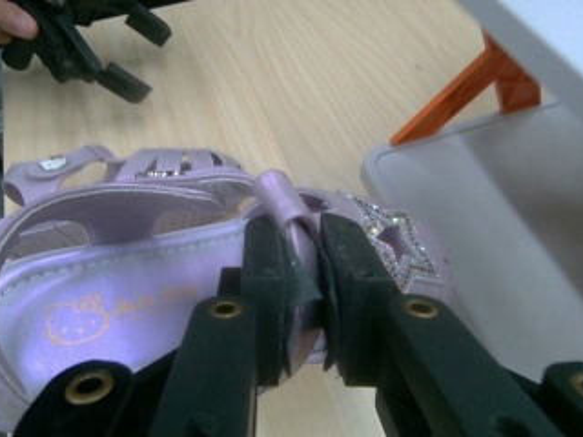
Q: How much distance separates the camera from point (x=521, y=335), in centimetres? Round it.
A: 26 cm
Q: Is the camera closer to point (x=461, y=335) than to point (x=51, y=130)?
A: Yes
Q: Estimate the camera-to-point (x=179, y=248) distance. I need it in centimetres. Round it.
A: 16 cm
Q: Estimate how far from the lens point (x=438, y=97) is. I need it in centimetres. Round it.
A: 30 cm
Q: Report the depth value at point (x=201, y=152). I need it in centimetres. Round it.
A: 25 cm
